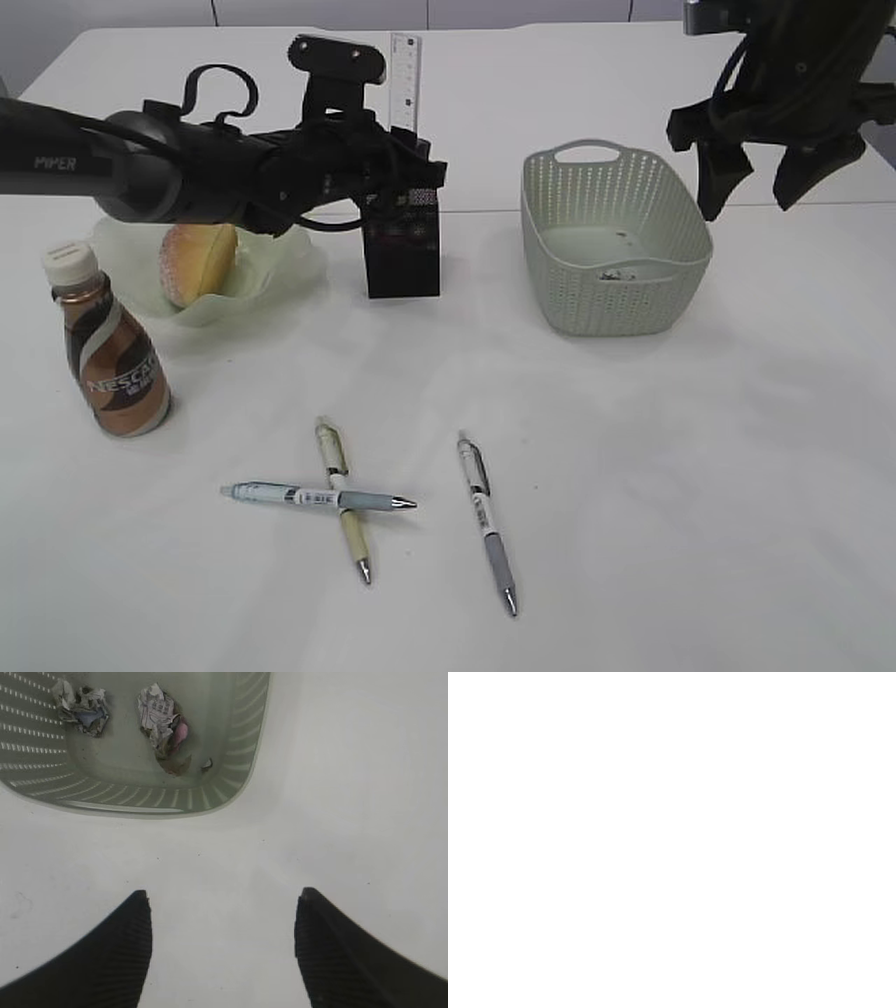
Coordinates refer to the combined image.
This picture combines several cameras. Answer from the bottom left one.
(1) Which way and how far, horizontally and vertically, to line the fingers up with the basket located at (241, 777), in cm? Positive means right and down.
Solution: 1.3, -1.7
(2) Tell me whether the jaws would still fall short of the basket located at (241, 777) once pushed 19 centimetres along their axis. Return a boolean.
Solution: False
